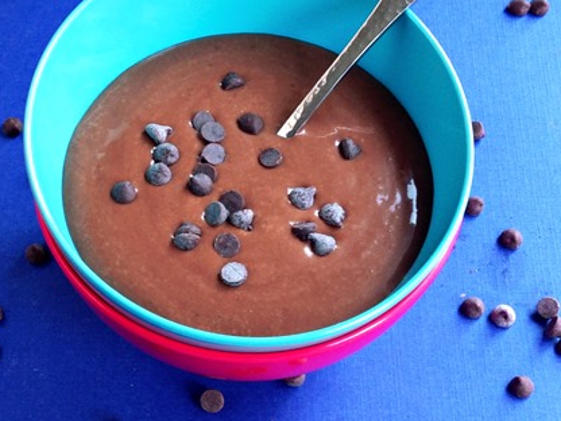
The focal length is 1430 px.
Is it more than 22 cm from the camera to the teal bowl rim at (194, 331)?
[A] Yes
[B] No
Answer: [A]
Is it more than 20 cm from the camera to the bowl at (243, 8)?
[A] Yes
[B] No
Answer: [A]
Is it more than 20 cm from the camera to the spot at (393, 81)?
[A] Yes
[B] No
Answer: [A]
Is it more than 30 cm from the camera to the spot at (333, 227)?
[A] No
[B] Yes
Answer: [B]
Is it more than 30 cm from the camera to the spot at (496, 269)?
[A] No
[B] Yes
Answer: [B]
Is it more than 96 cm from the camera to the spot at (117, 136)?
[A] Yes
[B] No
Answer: [B]
